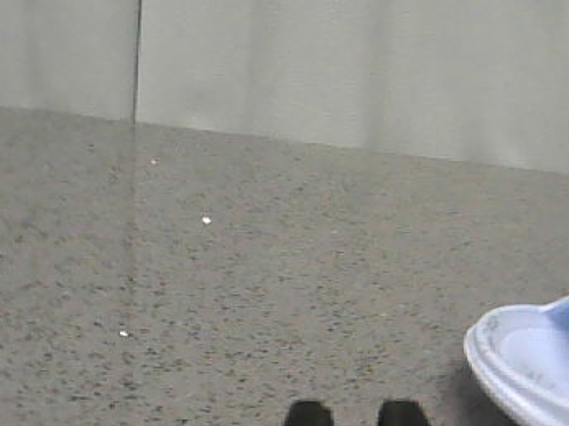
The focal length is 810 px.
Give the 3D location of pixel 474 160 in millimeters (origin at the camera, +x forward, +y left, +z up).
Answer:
(638, -152, 42)

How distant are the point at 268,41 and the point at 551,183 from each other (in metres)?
0.237

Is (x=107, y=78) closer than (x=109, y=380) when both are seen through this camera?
No

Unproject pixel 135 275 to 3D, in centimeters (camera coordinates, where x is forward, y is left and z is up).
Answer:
(38.7, 6.9, -2.9)

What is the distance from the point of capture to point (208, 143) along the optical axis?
1.972 ft

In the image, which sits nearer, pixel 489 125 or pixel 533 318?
pixel 533 318

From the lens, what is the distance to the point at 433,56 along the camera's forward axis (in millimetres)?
623

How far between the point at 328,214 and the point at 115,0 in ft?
0.806

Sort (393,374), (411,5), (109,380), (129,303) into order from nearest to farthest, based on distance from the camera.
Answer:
(109,380), (393,374), (129,303), (411,5)

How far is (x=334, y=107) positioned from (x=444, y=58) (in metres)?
0.094

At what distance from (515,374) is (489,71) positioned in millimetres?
394

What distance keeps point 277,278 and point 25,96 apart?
329mm

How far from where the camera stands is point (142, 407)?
0.941 feet

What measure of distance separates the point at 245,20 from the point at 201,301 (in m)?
0.296

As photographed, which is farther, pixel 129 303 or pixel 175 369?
pixel 129 303

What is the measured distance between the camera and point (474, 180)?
587 mm

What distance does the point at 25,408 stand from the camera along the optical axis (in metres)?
0.281

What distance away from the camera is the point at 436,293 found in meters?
0.398

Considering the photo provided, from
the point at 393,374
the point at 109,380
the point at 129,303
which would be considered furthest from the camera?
the point at 129,303

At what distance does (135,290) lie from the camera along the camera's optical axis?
37.2 centimetres

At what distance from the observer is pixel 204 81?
0.621m

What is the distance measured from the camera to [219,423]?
281 mm

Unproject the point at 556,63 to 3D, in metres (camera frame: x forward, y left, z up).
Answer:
(0.604, -0.207, 0.114)
